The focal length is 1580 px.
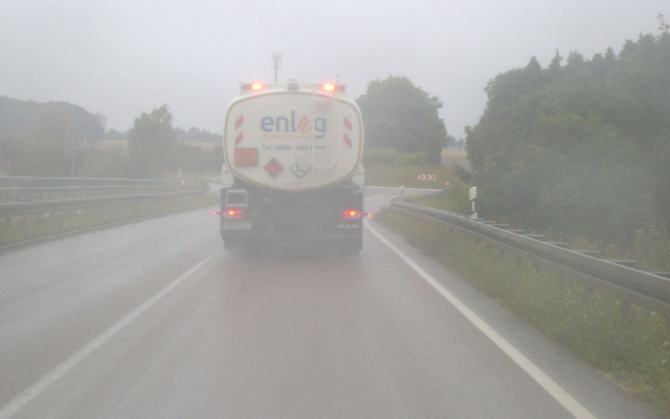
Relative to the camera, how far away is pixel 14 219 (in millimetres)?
34719

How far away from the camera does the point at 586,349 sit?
1311cm

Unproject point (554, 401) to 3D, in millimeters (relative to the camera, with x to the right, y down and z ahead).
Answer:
(1471, 1277, 10559)

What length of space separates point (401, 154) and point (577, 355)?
45.6 ft

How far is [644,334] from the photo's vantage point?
12.9 m

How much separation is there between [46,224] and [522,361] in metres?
22.5

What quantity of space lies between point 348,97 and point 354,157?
101 centimetres

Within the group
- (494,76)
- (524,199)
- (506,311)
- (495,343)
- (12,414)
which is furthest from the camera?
(524,199)

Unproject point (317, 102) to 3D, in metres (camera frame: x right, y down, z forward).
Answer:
(-0.29, -1.78, 26.29)

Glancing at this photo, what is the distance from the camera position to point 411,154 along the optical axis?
86.1ft

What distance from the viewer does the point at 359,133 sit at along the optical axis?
26400mm

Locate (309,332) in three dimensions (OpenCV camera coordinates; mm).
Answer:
(-417, 2040, 26246)

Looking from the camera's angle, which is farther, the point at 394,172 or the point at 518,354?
the point at 394,172

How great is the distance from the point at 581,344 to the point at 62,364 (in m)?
4.57

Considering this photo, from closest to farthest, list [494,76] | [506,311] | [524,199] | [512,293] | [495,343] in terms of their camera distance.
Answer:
[495,343]
[506,311]
[512,293]
[494,76]
[524,199]

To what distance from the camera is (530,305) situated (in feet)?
53.9

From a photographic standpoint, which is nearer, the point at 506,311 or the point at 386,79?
the point at 506,311

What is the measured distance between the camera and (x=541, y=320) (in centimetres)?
1614

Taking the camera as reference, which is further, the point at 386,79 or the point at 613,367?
the point at 386,79

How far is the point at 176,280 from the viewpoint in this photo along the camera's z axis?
86.2 feet

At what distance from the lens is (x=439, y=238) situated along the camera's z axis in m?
30.5

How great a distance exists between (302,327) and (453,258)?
2.81 m

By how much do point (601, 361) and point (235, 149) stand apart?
14.2 m
